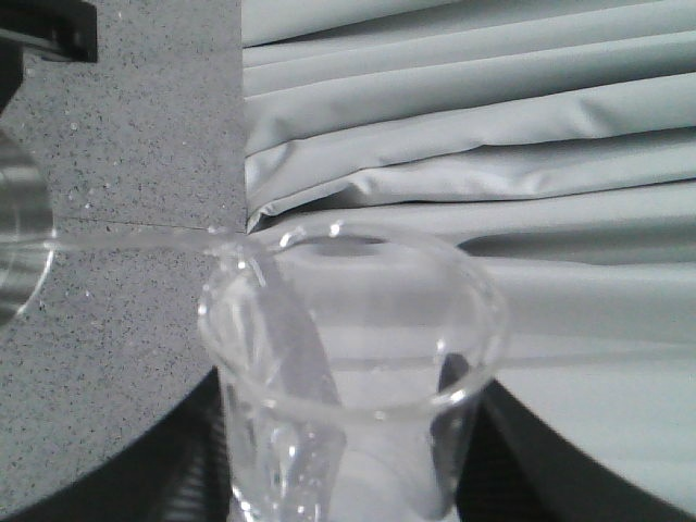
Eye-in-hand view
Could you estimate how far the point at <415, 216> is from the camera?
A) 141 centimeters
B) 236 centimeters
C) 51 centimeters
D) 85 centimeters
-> C
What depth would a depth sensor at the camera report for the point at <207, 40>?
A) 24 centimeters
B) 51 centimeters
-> B
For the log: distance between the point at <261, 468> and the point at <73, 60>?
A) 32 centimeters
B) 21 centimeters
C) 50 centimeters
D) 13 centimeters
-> D
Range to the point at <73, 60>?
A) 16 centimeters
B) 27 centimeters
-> A
